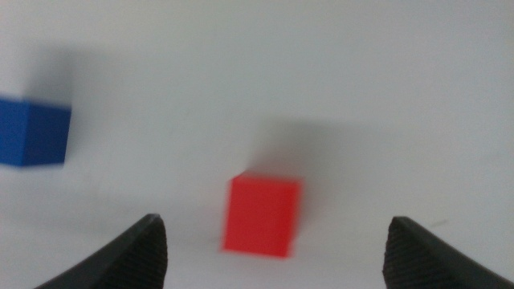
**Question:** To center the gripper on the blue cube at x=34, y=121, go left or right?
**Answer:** Left, I think.

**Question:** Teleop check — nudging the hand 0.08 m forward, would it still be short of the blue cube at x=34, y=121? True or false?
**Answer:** true

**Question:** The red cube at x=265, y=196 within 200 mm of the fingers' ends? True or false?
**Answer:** true

